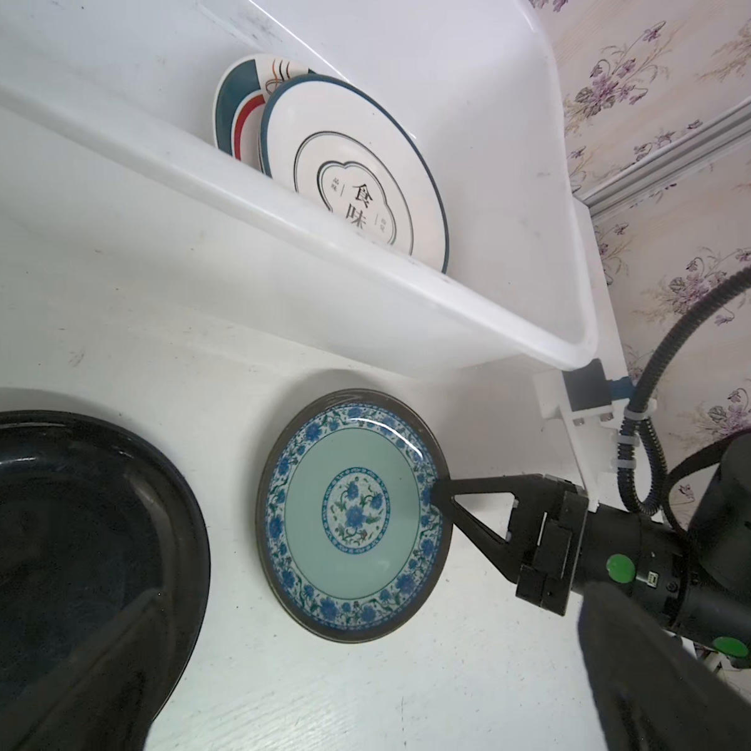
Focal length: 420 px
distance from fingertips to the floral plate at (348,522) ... 8.0 inches
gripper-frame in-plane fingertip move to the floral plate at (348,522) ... left by 0.9 inches and down by 5.2 inches
